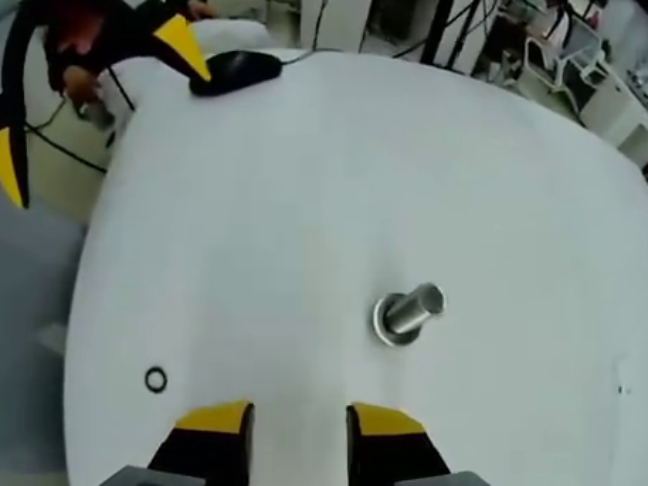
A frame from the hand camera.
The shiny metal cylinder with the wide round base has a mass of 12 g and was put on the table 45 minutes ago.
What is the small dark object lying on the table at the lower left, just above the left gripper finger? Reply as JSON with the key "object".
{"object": "ring"}
what depth is point (366, 227) at
0.236 m
What's the z-distance of the washer at (156, 380) from the camera?
0.165 m
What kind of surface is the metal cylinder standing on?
A white tabletop
Estimate depth: the large bolt at (407, 313).
0.159 m
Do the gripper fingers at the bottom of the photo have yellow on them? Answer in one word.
Yes
From where this photo was taken, how far away is point (308, 471)?
0.153 m
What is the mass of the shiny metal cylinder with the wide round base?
12 g
